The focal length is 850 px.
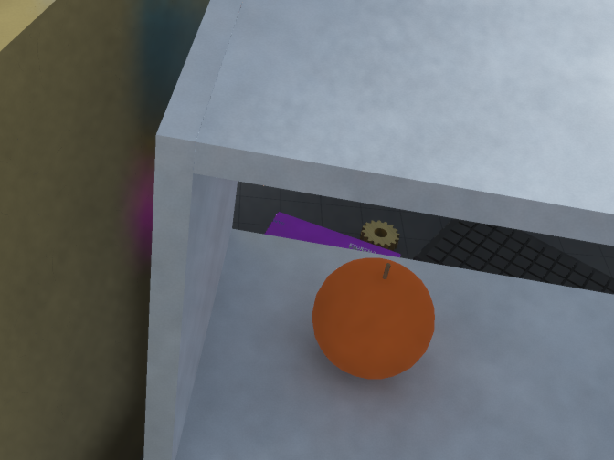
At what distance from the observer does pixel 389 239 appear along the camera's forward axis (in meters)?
0.93

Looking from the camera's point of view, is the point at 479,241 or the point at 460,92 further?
the point at 479,241

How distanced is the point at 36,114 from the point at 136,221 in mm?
180

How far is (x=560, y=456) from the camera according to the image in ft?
1.58

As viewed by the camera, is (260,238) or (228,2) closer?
(228,2)

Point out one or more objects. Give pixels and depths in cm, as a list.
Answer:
- gear (380, 235): 94.8 cm

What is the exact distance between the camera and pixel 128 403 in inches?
23.83

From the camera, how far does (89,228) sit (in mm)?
425

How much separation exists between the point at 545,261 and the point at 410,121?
2.145 feet

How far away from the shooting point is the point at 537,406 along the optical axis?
506 millimetres

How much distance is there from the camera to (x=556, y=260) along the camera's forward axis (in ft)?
3.10

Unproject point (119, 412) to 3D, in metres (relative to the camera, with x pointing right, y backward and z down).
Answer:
(-0.129, -0.586, 0.126)

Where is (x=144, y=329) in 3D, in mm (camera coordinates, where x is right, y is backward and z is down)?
(-113, -595, 69)

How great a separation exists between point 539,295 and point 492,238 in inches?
14.83

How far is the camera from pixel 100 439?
55.3 cm

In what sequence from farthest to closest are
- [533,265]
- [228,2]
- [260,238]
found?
[533,265] > [260,238] > [228,2]

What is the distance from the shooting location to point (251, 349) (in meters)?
0.51

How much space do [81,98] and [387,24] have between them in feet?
0.46
